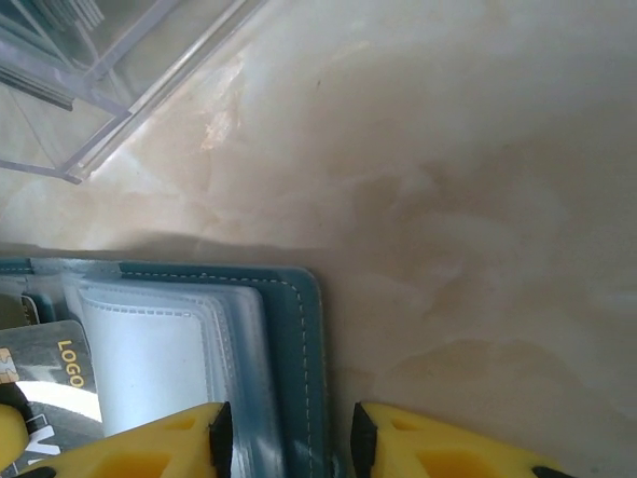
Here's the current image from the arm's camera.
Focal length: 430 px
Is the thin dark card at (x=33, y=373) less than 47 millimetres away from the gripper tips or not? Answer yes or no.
no

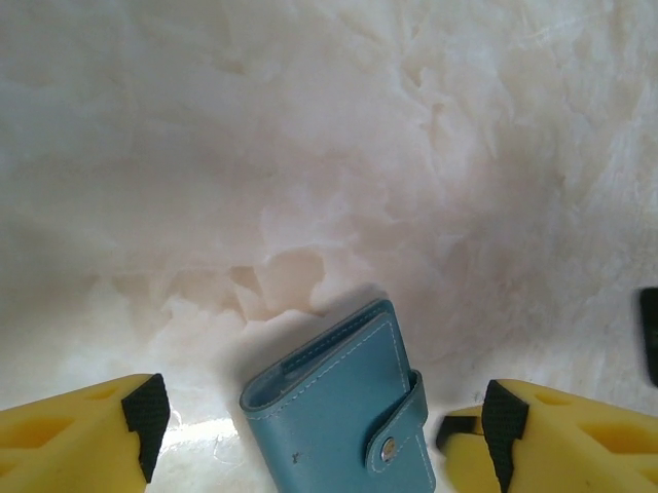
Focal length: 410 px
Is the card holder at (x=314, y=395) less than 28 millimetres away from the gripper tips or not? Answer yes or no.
no

